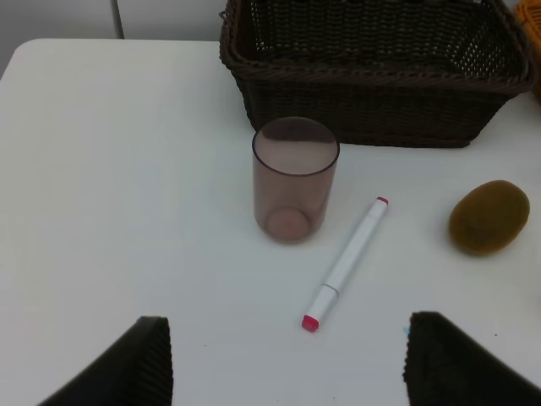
<question>If a scanner swept across the photo starting from its left edge, which would it reach first, the kiwi or the cup?</question>
<answer>The cup</answer>
<question>If someone pokes the left side of the kiwi from the camera's perspective, does it slide closer or farther with respect to the cup?</question>
<answer>Farther</answer>
